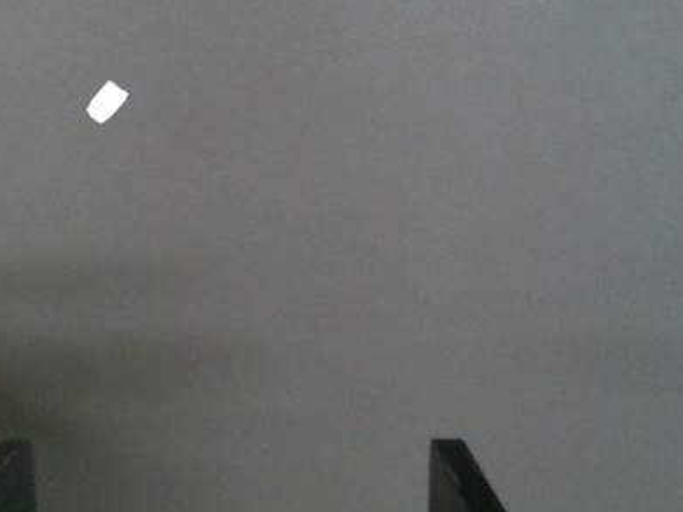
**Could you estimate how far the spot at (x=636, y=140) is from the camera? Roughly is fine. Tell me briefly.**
It's about 51 centimetres away.

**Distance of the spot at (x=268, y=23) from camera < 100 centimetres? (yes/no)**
Yes.

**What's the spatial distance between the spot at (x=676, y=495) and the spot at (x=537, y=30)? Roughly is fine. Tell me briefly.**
That's roughly 39 centimetres.

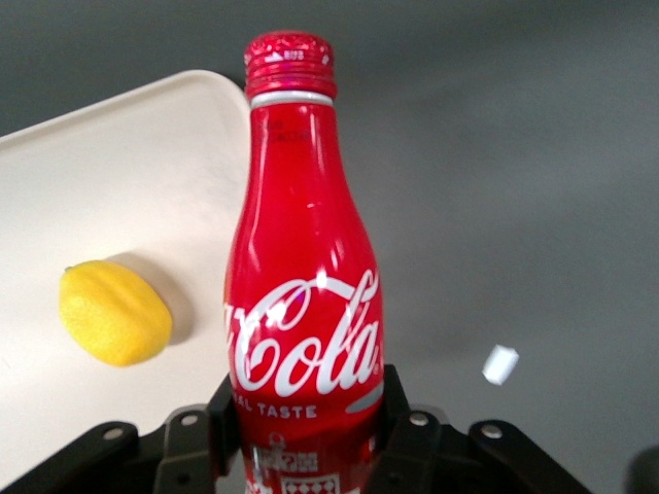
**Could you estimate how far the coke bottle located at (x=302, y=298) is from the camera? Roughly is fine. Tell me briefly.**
It's about 11 centimetres away.

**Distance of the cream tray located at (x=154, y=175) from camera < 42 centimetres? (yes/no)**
Yes.

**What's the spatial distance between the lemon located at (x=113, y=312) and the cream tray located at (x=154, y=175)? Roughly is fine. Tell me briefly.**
That's roughly 10 centimetres.

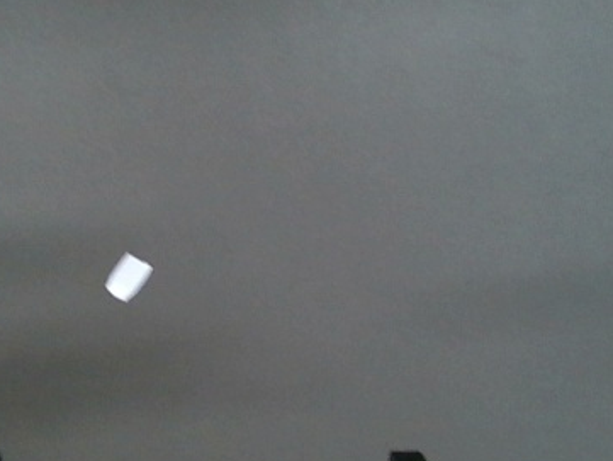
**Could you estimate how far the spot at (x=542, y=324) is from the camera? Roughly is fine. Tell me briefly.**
It's about 45 centimetres away.

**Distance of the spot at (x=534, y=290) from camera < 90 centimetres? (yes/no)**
Yes.

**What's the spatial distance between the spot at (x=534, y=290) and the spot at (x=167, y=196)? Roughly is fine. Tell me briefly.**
That's roughly 25 centimetres.

